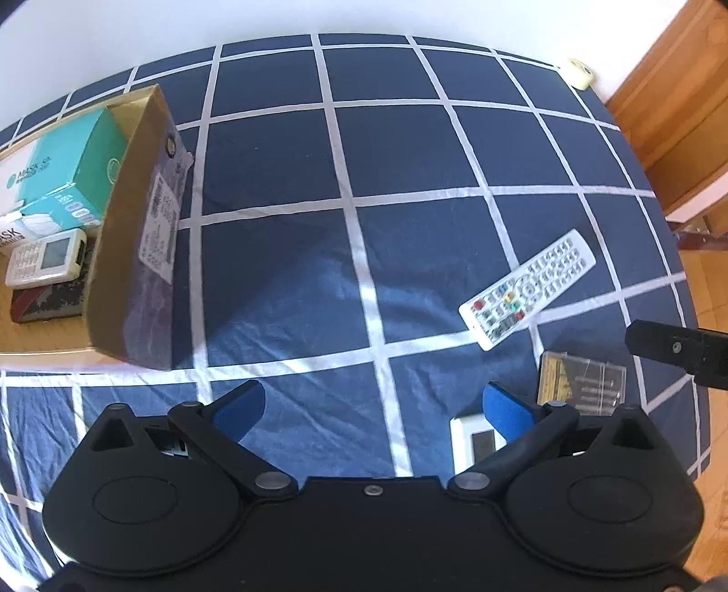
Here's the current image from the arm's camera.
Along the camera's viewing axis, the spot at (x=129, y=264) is 20.4 cm out.
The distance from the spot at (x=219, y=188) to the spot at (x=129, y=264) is 14.5 cm.
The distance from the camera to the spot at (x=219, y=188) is 31.4 cm.
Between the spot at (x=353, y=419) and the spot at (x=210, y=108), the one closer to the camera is the spot at (x=353, y=419).
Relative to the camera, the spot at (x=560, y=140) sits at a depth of 39.7 cm.
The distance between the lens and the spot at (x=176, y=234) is 29.7 cm.
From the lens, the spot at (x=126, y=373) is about 25.6 cm away.
